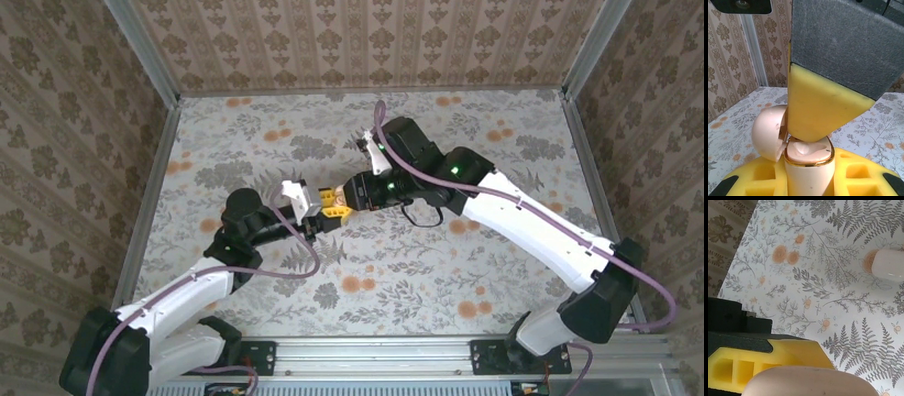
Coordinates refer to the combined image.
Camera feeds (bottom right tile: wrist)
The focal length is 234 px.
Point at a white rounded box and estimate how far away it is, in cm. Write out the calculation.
Position in the image: (891, 263)
Edges: (888, 280), (895, 250)
Size in pixels = sqrt((895 - 888)^2 + (280 - 250)^2) = 31 px
Actual size ≈ 4.4 cm
Distance from the camera = focal length * actual size / size in pixels = 234 * 4.4 / 31 = 33.2 cm
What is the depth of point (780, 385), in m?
0.079
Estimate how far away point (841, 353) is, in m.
0.383
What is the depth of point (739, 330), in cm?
15.4
